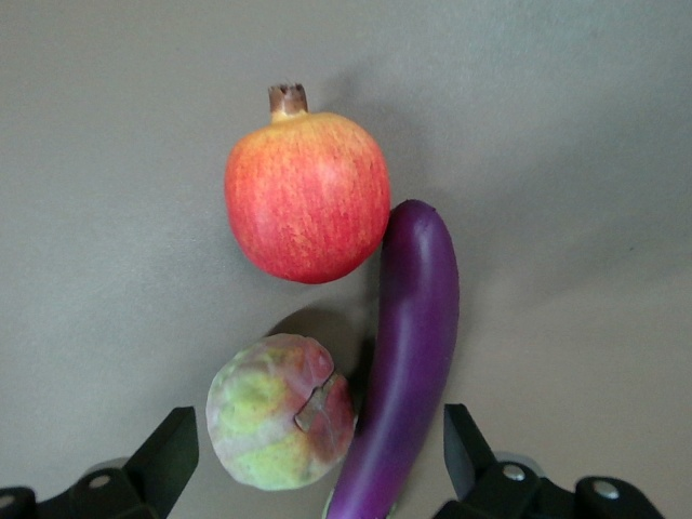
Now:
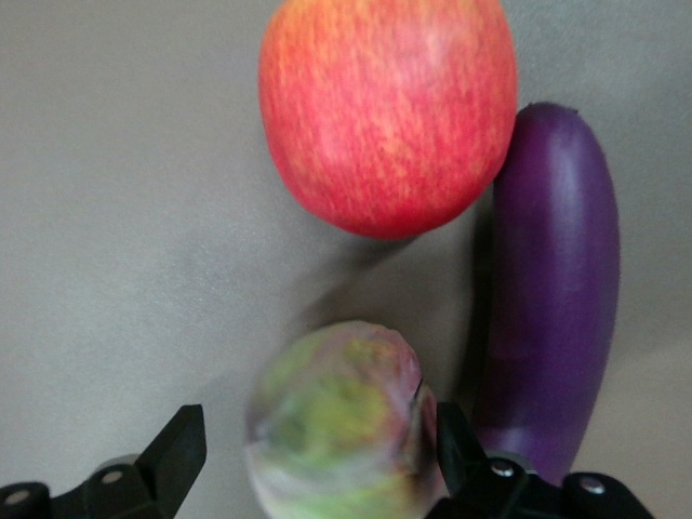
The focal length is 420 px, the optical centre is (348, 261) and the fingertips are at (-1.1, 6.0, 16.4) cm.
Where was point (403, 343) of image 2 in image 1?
[314, 345]
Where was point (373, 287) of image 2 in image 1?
[304, 303]
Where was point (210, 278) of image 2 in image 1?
[182, 289]
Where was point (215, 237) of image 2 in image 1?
[188, 261]
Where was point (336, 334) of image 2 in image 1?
[263, 343]
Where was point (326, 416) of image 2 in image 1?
[247, 400]
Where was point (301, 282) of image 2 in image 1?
[249, 298]
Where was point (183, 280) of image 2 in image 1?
[161, 289]
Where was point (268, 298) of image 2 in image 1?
[225, 308]
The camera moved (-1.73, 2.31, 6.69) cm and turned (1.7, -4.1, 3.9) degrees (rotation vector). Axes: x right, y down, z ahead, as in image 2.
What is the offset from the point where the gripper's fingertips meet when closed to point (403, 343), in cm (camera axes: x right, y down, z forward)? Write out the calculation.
Match in image 1: (314, 345)
Lens distortion: small
Without the rotation = (314, 345) rotated by (-1.7, 4.1, -3.9) degrees = (350, 359)
Shift in x = 350 - 403 = -53 px
Pixels from centre = 350 - 348 = 2 px
Depth = (focal length * move right - pixels from centre * move ahead) / shift = (420 * (-1.73) - 2 * 6.69) / (-53) = (-726.6 - 13.38) / (-53) = -739.98 / (-53) = 14.0 cm
Right of the camera = (x - centre x) * depth / focal length = (403 - 348) * 14.0 / 420 = 1.8 cm
Down from the camera = (y - centre y) * depth / focal length = (343 - 261) * 14.0 / 420 = 2.7 cm
From the fingertips = (right, down, depth) - fingertips = (1.8, 2.7, 14.0) - (-1.1, 6.0, 16.4) = (2.9, -3.3, -2.4) cm
Would closing now pinch that exact spot? no
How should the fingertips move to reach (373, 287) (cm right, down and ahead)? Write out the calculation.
Match in image 1: (304, 303)
Lens distortion: small
Without the rotation = (304, 303) rotated by (-1.7, 4.1, -3.9) degrees = (337, 317)
Shift in x = 337 - 373 = -36 px
Pixels from centre = 337 - 348 = -11 px
Depth = (focal length * move right - pixels from centre * move ahead) / shift = (420 * (-1.73) - (-11) * 6.69) / (-36) = (-726.6 - (-73.59)) / (-36) = -653.01 / (-36) = 18.1 cm
Right of the camera = (x - centre x) * depth / focal length = (373 - 348) * 18.1 / 420 = 1.1 cm
Down from the camera = (y - centre y) * depth / focal length = (287 - 261) * 18.1 / 420 = 1.1 cm
From the fingertips = (right, down, depth) - fingertips = (1.1, 1.1, 18.1) - (-1.1, 6.0, 16.4) = (2.2, -4.9, 1.7) cm
Would closing now pinch that exact spot? no
